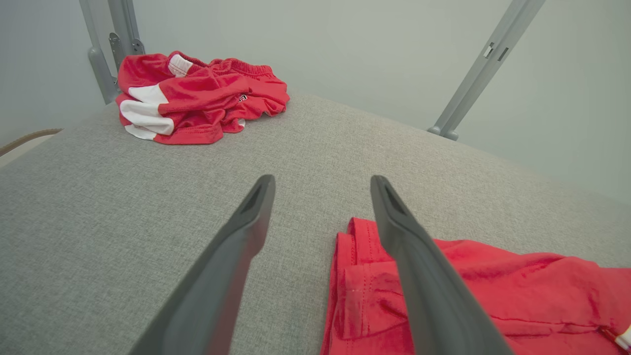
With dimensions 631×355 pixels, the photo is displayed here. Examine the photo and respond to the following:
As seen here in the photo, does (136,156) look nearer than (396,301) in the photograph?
No

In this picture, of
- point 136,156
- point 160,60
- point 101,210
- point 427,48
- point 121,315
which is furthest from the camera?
point 427,48

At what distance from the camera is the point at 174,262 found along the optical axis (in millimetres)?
176

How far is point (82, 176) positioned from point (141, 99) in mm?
96

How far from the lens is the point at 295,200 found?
0.236 metres

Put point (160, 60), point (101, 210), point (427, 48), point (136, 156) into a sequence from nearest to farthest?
point (101, 210), point (136, 156), point (160, 60), point (427, 48)

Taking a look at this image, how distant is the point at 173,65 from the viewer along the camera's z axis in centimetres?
28.2

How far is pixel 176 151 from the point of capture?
25.0 centimetres

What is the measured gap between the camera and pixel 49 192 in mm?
190

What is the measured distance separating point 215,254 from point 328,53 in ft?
2.187

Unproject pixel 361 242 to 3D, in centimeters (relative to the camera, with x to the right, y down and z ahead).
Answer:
(3.8, 6.0, 19.7)

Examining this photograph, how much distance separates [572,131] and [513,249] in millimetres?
718

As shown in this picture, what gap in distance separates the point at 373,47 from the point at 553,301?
0.606 meters

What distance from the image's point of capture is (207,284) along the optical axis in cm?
6.3

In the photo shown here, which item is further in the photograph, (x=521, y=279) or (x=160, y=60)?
(x=160, y=60)

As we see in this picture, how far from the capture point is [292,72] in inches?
26.98

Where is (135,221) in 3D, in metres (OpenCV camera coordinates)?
(-0.143, 0.041, 0.190)

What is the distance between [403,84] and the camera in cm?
67.5

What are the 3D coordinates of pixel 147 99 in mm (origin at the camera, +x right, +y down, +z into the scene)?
(-179, -75, 254)

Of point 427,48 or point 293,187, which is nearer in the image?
point 293,187

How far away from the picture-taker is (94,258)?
0.166 metres

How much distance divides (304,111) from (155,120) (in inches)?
7.65

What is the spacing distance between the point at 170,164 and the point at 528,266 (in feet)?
1.169
